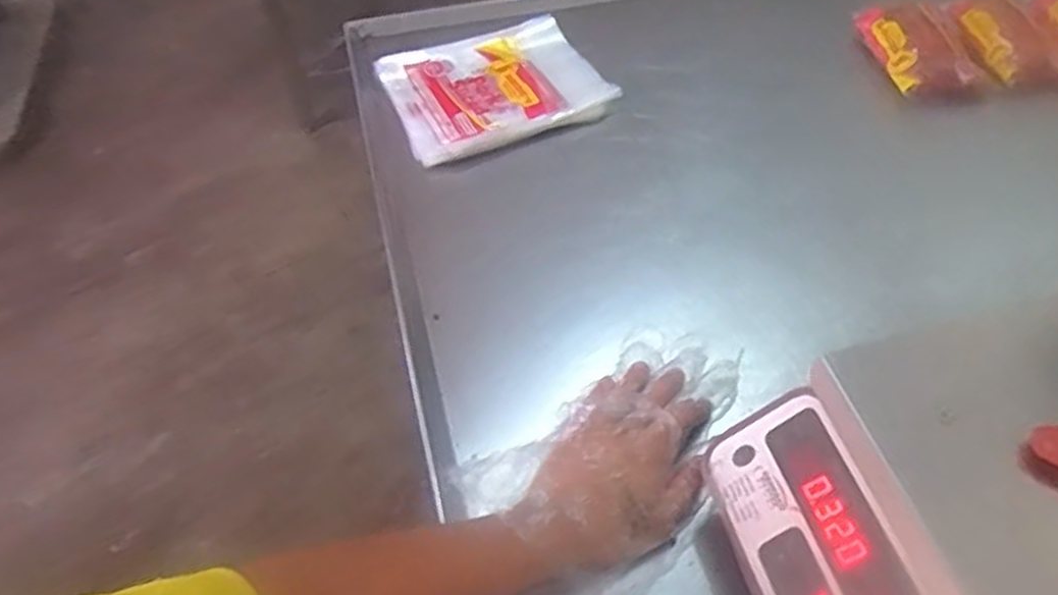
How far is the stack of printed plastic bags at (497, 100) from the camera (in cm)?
79.7
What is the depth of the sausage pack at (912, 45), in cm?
85.8
